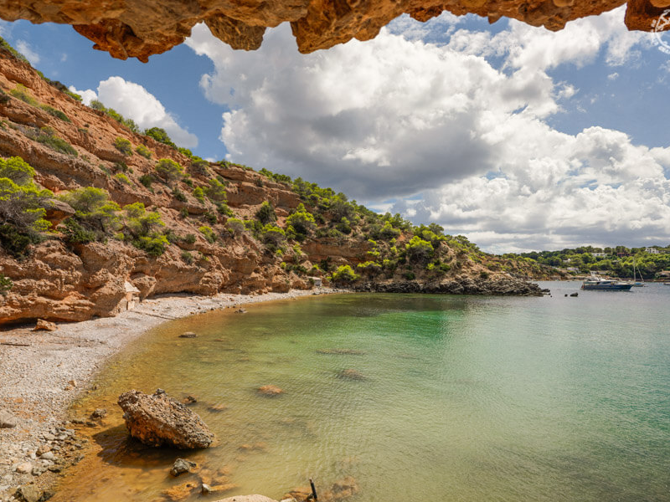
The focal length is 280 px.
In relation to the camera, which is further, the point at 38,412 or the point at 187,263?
the point at 187,263

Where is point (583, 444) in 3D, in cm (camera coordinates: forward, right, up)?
(860, 753, -588)

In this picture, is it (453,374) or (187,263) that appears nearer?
(453,374)

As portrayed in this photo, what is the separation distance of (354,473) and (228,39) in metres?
9.76

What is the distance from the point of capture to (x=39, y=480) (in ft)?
18.4

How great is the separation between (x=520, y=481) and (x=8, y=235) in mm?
23498

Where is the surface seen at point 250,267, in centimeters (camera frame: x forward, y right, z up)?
(4318, -1303, -257)

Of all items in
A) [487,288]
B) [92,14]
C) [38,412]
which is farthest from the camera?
[487,288]

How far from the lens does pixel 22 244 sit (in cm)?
1479

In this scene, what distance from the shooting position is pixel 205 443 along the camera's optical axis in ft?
24.0

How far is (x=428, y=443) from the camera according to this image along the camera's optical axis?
8318 mm

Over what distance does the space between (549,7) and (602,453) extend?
11272 mm

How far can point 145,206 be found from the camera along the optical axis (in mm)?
34038

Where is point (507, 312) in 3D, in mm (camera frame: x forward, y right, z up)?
(35600, 21677, -7783)

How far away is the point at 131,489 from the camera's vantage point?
228 inches

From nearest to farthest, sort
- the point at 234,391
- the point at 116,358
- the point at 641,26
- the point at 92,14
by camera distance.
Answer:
1. the point at 92,14
2. the point at 641,26
3. the point at 234,391
4. the point at 116,358

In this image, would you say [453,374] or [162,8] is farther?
[453,374]

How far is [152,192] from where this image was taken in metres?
36.8

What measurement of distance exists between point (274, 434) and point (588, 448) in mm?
9291

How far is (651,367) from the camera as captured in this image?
15.5 meters

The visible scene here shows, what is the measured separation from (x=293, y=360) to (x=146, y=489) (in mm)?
9518

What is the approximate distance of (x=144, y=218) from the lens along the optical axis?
93.6 ft

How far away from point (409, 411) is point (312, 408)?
11.4 feet
